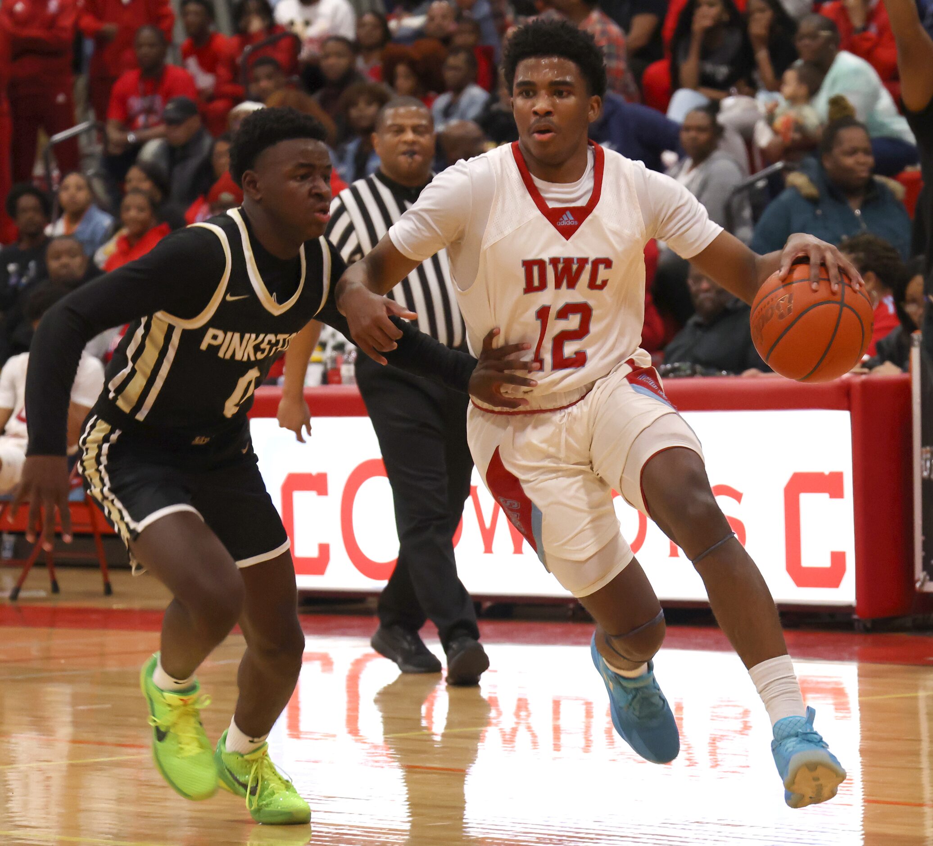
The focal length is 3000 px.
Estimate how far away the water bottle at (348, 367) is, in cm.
1664.1
